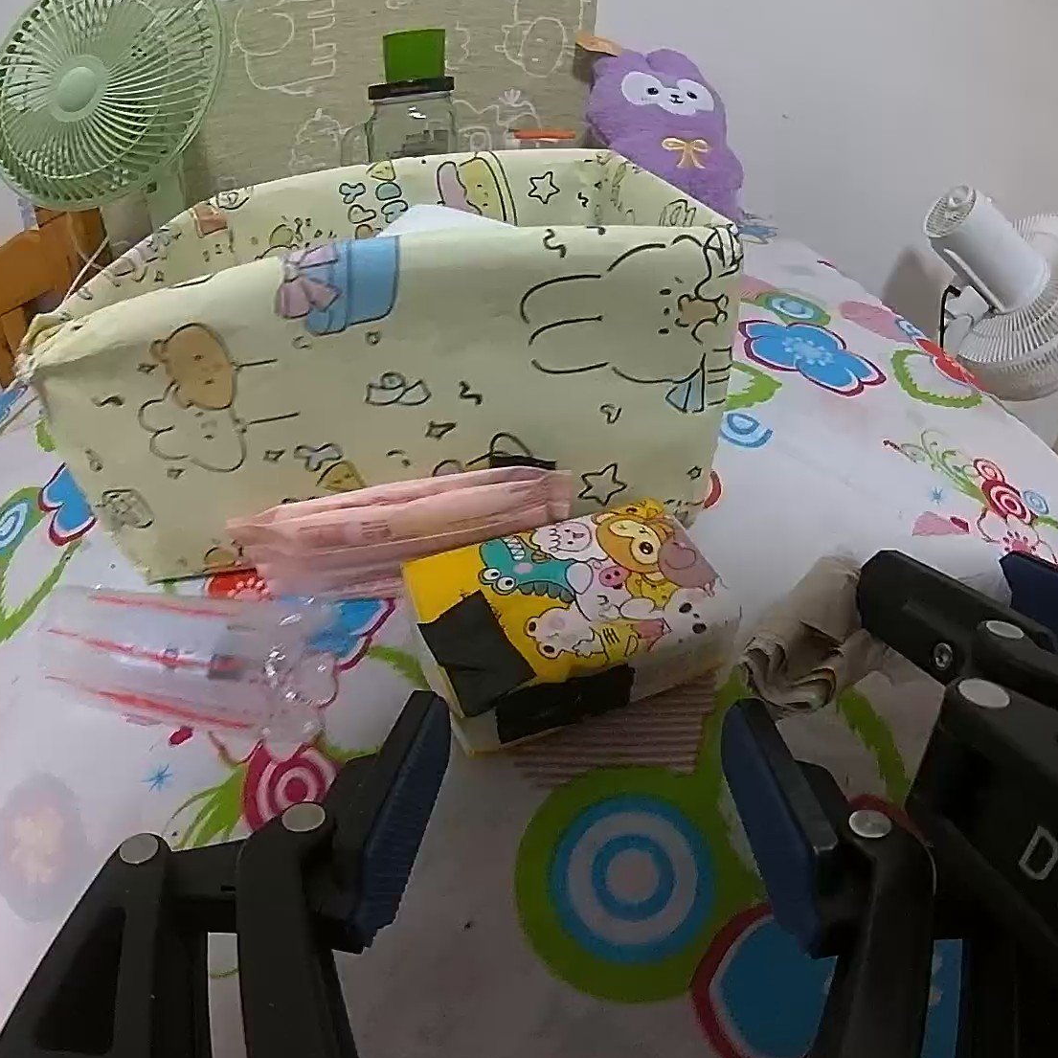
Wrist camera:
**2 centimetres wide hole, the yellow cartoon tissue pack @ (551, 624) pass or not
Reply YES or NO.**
NO.

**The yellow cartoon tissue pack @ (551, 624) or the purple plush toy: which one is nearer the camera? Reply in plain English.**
I'd say the yellow cartoon tissue pack.

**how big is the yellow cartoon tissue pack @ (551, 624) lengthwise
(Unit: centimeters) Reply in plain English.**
I'd say 7.2 centimetres.

